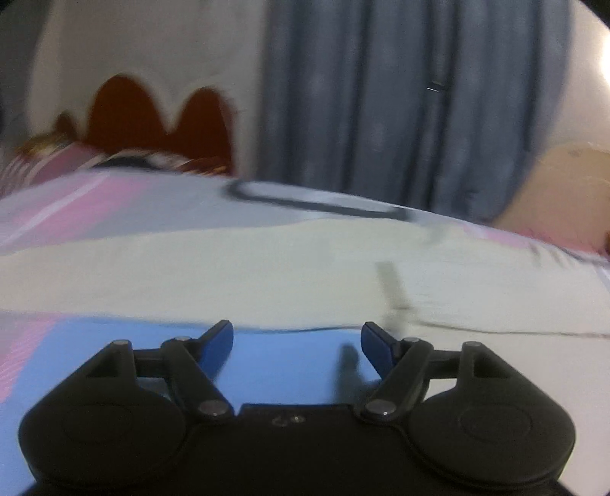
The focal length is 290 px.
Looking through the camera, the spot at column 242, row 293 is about 197 mm away.
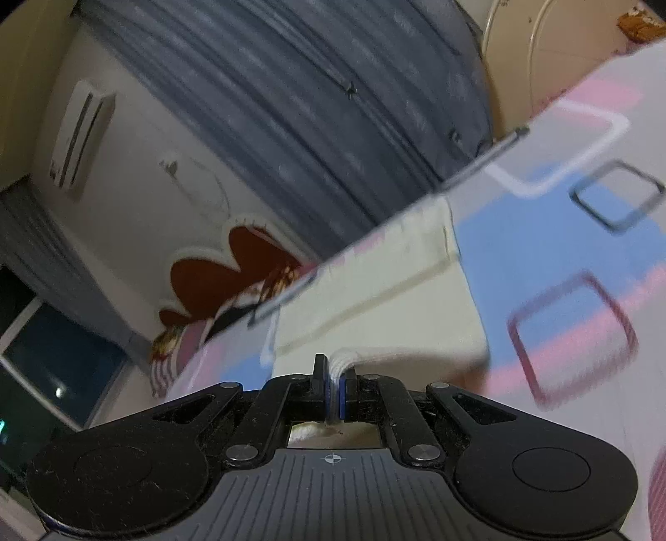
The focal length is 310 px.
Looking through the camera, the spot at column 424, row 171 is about 1316 mm away.
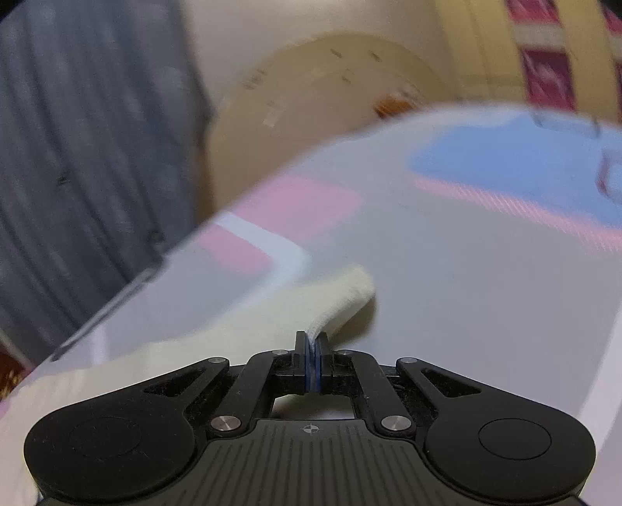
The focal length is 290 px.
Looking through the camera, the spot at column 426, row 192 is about 230 mm away.
